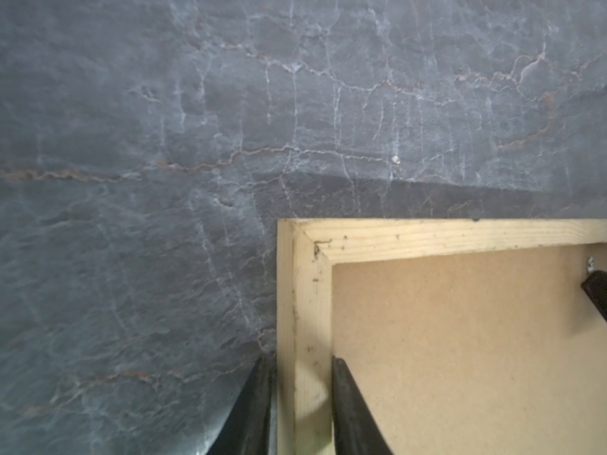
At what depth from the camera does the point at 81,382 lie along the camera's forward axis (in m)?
0.077

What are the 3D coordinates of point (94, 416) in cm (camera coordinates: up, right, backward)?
(-5.5, -6.5, -7.8)

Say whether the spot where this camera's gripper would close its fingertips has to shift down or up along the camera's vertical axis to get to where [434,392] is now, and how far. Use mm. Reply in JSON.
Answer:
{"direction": "down", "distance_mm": 23}

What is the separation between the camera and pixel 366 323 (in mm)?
108

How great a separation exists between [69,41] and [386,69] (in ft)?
0.399

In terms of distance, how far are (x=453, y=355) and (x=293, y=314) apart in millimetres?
96

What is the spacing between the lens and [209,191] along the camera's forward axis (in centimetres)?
9.1

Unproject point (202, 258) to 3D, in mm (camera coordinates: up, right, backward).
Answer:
(-10, -36, -90)

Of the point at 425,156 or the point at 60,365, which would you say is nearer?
the point at 60,365

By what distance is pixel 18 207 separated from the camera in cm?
7.1

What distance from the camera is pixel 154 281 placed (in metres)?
0.084

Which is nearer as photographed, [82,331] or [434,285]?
[82,331]

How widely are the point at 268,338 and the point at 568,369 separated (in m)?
0.204

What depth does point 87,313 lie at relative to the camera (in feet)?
0.254

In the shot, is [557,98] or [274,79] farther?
[557,98]

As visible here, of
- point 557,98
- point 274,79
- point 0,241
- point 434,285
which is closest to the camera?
point 0,241

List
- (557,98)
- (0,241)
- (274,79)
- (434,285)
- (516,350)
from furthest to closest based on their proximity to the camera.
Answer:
1. (557,98)
2. (516,350)
3. (434,285)
4. (274,79)
5. (0,241)

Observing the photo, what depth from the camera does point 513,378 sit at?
14.5 centimetres

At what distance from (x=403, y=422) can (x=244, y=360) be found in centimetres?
7.8

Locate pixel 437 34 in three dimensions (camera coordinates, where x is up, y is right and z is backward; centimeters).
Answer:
(9.6, 7.1, -13.5)

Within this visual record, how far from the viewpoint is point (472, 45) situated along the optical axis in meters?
0.145

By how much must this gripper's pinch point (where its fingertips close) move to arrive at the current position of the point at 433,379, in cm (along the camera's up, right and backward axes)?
(-1.7, 6.4, -2.7)

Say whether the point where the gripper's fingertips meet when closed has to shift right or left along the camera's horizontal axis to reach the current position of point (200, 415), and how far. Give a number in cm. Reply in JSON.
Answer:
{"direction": "left", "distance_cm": 3.4}

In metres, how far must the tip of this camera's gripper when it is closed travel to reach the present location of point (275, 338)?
0.014

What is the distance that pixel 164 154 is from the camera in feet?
0.280

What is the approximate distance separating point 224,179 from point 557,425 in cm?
24.3

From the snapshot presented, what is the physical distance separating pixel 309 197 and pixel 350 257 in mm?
32
